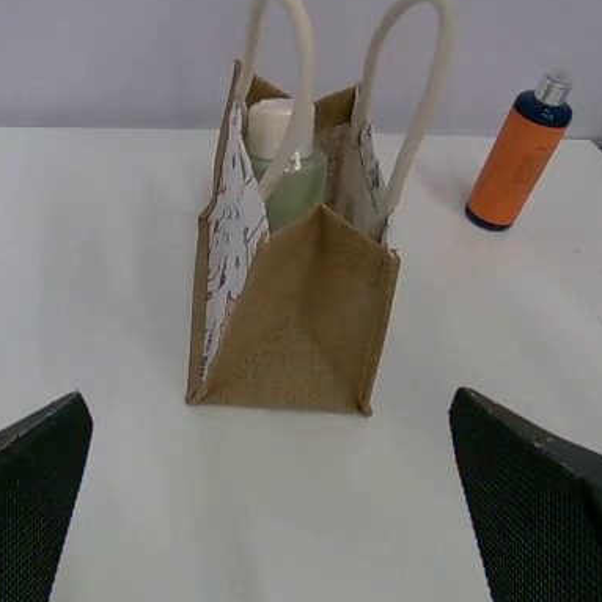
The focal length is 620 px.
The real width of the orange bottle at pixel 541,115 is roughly 53 millimetres.
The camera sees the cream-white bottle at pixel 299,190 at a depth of 418 millimetres.
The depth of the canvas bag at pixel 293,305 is 399 millimetres.
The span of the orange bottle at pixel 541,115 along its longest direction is 157 millimetres.
